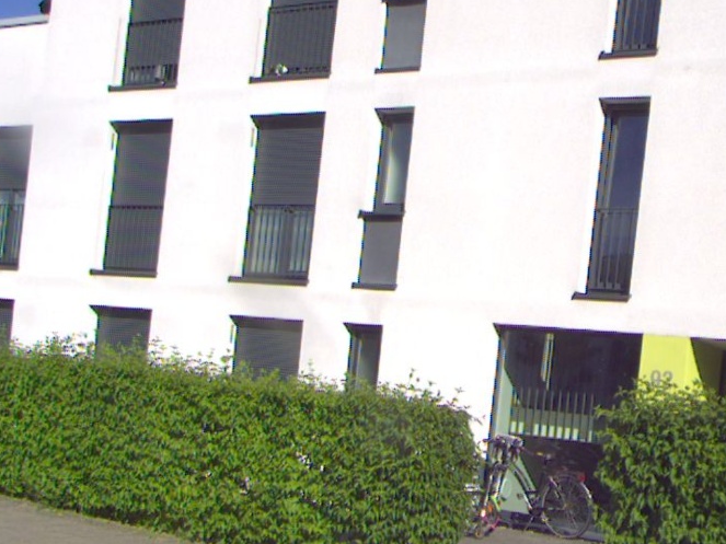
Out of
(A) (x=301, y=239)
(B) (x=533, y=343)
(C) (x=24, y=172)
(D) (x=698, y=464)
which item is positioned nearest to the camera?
(D) (x=698, y=464)

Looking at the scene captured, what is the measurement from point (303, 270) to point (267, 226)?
35.3 inches

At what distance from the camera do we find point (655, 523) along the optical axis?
21.7 feet

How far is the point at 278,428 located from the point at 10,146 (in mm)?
12761

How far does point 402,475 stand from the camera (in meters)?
8.03

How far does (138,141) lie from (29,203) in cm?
241

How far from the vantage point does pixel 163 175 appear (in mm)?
17903

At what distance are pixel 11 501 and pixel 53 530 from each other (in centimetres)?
207

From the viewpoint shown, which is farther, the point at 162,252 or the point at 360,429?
the point at 162,252

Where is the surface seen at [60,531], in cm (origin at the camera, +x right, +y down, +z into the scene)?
(-263, 220, 972)

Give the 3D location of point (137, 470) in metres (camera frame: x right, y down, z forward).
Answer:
(-2.10, 1.81, 10.40)

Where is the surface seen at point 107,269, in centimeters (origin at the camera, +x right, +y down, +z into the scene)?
(-405, 3, 1839)

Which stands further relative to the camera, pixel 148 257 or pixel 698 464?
pixel 148 257

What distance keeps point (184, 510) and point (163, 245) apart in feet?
26.0

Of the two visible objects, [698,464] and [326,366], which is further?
[326,366]

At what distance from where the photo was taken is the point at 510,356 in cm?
1443

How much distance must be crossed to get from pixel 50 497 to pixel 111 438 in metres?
1.27

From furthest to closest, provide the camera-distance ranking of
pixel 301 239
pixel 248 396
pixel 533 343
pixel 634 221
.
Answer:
pixel 301 239
pixel 533 343
pixel 634 221
pixel 248 396

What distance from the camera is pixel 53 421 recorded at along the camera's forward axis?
37.3ft

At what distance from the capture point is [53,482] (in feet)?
37.4

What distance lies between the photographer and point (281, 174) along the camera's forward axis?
1650 cm

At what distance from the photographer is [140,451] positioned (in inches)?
408

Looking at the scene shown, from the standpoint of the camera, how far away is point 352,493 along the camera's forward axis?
8.47 metres
